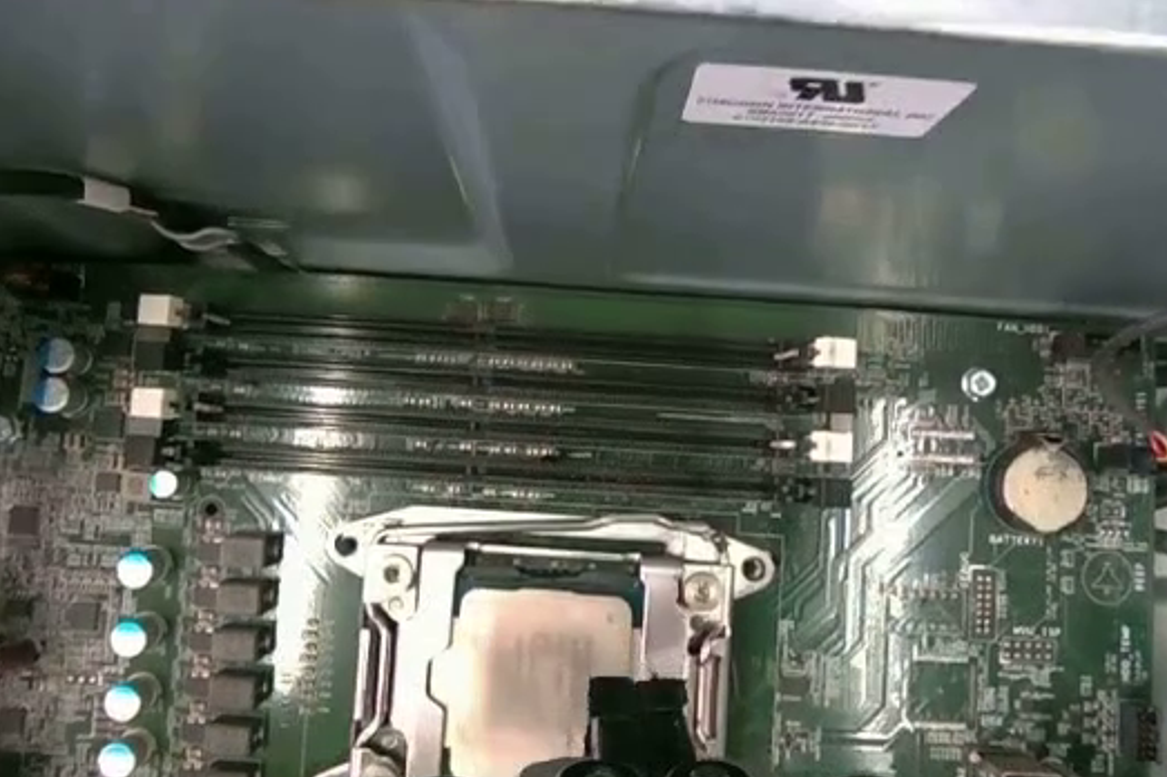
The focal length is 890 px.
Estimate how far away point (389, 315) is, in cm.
20.7
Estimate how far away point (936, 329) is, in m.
0.211
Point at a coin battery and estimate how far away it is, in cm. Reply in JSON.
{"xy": [1036, 485], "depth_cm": 20.3}
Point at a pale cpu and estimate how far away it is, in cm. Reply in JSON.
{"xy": [525, 670], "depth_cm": 19.4}
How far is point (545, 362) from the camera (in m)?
0.206
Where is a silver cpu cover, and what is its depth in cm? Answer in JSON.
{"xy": [701, 603], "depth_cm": 19.8}
